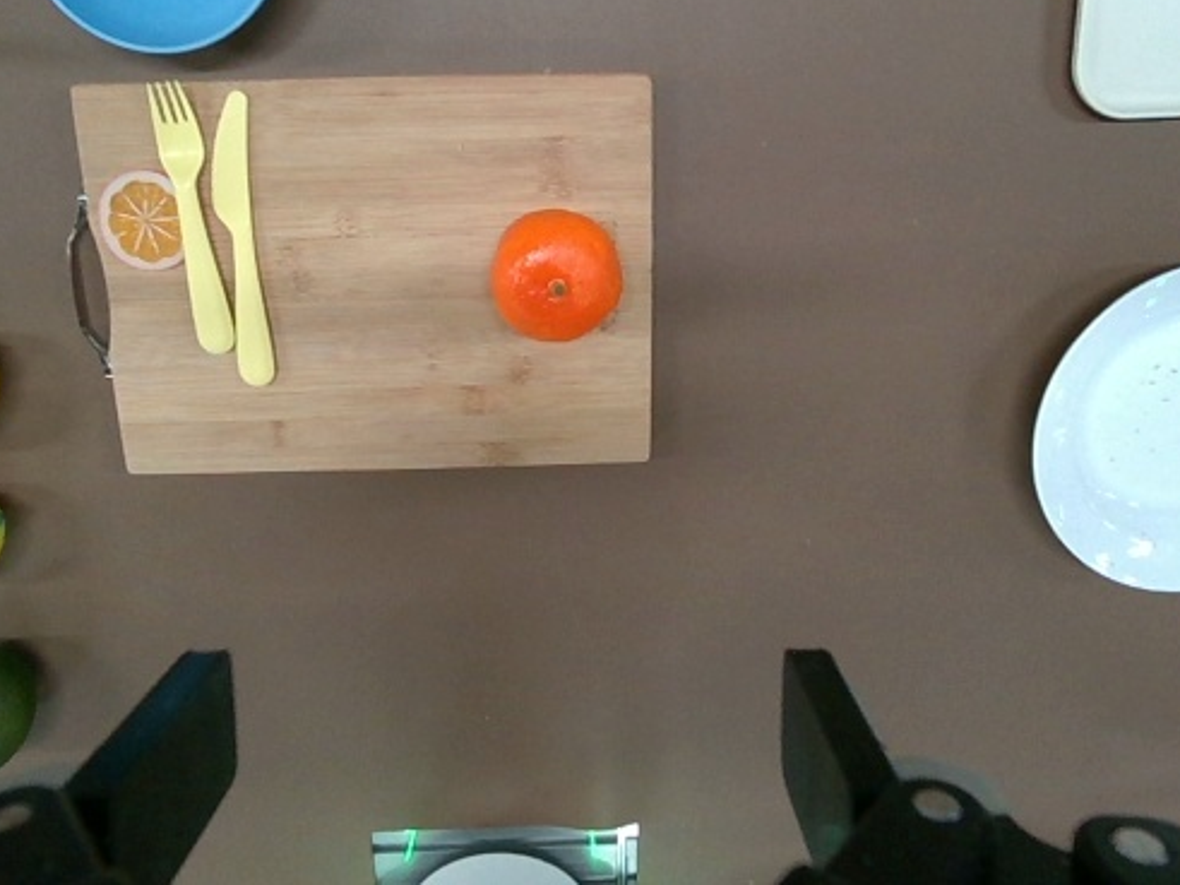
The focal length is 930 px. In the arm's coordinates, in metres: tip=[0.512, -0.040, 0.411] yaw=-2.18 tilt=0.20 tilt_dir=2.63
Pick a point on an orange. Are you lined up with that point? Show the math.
Orange: pixel (553, 277)
Going straight down, the gripper lands at: (536, 252)
Error right in the image ≈ 0.008 m
Error up in the image ≈ -0.014 m
Image right, in the arm's axes = (cos(yaw), sin(yaw)) = (cos(-2.18), sin(-2.18)) = (-0.572, -0.820)
Image up, in the arm's axes = (-sin(yaw), cos(yaw)) = (0.820, -0.572)
Move = error right × image right + error up × image up = 0.008 × (-0.572, -0.820) + (-0.014) × (0.820, -0.572) = (-0.016, 0.001) m
Target = tip + move = (0.512, -0.040) + (-0.016, 0.001) = (0.496, -0.039) m
Distance to move = √((-0.016)² + 0.001²) = 0.016 m
Lined up (within 0.02 m)? 0.016 < 0.02, so yes
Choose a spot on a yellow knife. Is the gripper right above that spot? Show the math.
Yellow knife: pixel (229, 174)
Going straight down, the gripper lands at: (536, 252)
Error right in the image ≈ -0.175 m
Error up in the image ≈ 0.040 m
Image right, in the arm's axes = (cos(yaw), sin(yaw)) = (cos(-2.18), sin(-2.18)) = (-0.572, -0.820)
Image up, in the arm's axes = (-sin(yaw), cos(yaw)) = (0.820, -0.572)
Move = error right × image right + error up × image up = -0.175 × (-0.572, -0.820) + 0.040 × (0.820, -0.572) = (0.133, 0.121) m
Target = tip + move = (0.512, -0.040) + (0.133, 0.121) = (0.645, 0.081) m
Distance to move = √(0.133² + 0.121²) = 0.180 m
Lined up (within 0.02 m)? 0.180 ≥ 0.02, so no
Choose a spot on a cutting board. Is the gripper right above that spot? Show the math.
Cutting board: pixel (388, 181)
Going straight down, the gripper lands at: (536, 252)
Error right in the image ≈ -0.086 m
Error up in the image ≈ 0.033 m
Image right, in the arm's axes = (cos(yaw), sin(yaw)) = (cos(-2.18), sin(-2.18)) = (-0.572, -0.820)
Image up, in the arm's axes = (-sin(yaw), cos(yaw)) = (0.820, -0.572)
Move = error right × image right + error up × image up = -0.086 × (-0.572, -0.820) + 0.033 × (0.820, -0.572) = (0.076, 0.052) m
Target = tip + move = (0.512, -0.040) + (0.076, 0.052) = (0.588, 0.012) m
Distance to move = √(0.076² + 0.052²) = 0.092 m
Lined up (within 0.02 m)? 0.092 ≥ 0.02, so no
